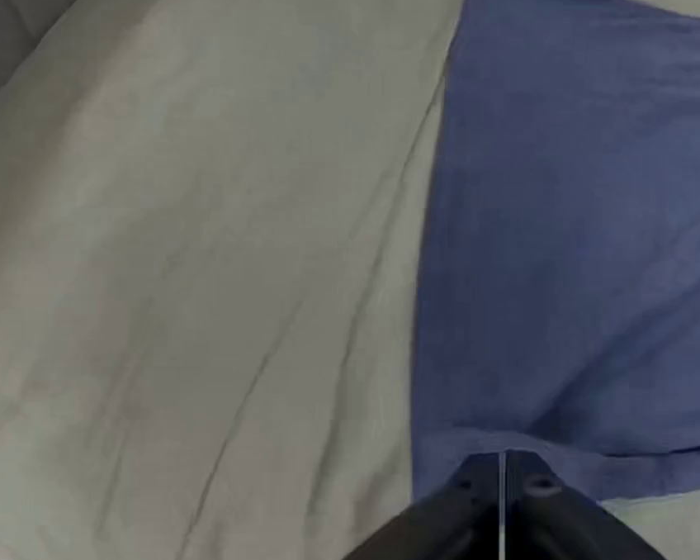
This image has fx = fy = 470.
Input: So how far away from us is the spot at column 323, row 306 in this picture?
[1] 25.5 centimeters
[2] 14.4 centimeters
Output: [1] 25.5 centimeters
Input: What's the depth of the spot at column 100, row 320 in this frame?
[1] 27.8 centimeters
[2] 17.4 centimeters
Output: [1] 27.8 centimeters
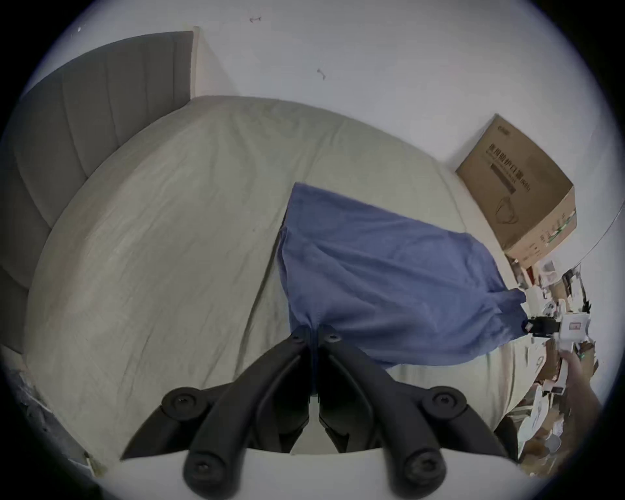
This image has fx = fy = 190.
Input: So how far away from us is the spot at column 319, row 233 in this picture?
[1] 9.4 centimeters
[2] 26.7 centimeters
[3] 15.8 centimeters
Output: [2] 26.7 centimeters
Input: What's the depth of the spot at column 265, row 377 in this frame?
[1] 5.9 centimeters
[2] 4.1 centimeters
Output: [1] 5.9 centimeters
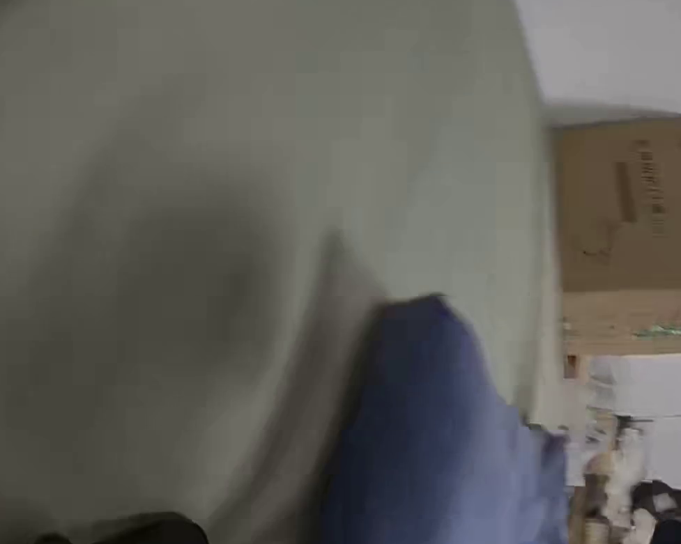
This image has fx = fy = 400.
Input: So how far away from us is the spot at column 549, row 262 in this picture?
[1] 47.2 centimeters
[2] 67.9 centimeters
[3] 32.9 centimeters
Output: [2] 67.9 centimeters
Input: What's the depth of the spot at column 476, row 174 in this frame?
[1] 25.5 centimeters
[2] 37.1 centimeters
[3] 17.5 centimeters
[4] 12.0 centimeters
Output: [1] 25.5 centimeters
